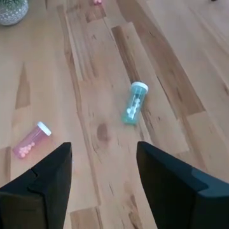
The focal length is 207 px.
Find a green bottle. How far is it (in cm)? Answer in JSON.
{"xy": [135, 102], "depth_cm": 31.6}
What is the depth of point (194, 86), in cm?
31.8
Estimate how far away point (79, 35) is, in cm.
43.2
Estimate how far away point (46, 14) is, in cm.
49.5
